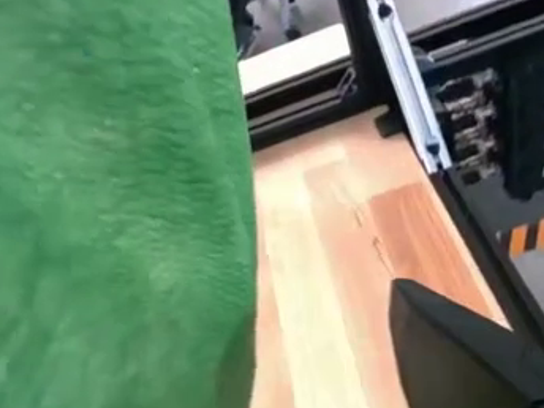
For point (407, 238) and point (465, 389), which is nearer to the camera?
point (465, 389)

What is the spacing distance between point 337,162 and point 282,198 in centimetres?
6.0

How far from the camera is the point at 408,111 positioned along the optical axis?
41.8 cm

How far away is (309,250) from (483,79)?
0.248 m

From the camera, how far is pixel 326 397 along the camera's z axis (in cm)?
31.8

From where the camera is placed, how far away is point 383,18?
414 millimetres

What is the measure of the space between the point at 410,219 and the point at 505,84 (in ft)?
0.657

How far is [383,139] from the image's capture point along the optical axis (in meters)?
0.461

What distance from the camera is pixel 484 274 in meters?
0.340

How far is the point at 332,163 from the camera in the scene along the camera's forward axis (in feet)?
1.512

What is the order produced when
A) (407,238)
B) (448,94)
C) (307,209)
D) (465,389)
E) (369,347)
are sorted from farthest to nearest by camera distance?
(448,94), (307,209), (407,238), (369,347), (465,389)

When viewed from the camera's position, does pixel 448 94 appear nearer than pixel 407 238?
No

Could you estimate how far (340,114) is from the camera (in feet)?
1.624

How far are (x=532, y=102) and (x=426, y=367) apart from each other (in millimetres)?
492

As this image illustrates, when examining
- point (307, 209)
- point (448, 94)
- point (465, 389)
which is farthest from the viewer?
point (448, 94)

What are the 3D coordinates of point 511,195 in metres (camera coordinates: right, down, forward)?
(0.276, -0.010, 0.589)

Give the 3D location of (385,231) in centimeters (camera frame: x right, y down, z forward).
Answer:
(8.6, 2.1, 39.1)

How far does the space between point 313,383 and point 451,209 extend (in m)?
0.165

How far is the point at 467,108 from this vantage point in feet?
1.680

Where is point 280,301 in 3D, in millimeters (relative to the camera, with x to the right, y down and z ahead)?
(6, 72, 378)

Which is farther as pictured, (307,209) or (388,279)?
(307,209)

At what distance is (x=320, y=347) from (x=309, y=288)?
1.93 inches

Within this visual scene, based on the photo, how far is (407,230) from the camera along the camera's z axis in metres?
0.385
